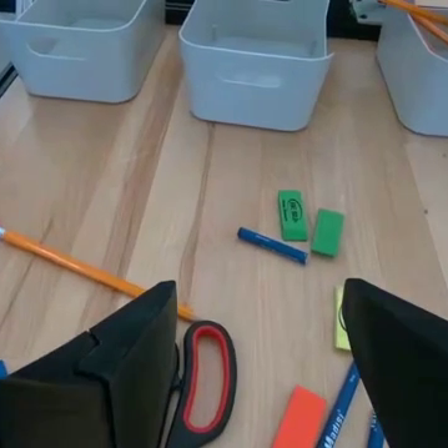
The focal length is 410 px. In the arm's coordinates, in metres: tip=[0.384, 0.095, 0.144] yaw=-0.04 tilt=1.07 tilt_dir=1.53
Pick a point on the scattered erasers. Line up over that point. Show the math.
Scattered erasers: at (327, 233)
Going straight down, the gripper lands at: (237, 438)
Error right in the picture ≈ 0.074 m
Error up in the picture ≈ 0.145 m
Picture right, in the arm's axes = (cos(yaw), sin(yaw)) = (cos(-0.04), sin(-0.04)) = (0.999, -0.040)
Picture up, in the arm's axes = (-sin(yaw), cos(yaw)) = (0.040, 0.999)
Move = error right × picture right + error up × picture up = 0.074 × (0.999, -0.040) + 0.145 × (0.040, 0.999) = (0.080, 0.142) m
Target = tip + move = (0.384, 0.095) + (0.080, 0.142) = (0.464, 0.237) m
Distance to move = √(0.080² + 0.142²) = 0.163 m
Lined up already (within 0.02 m)? 0.163 ≥ 0.02, so no
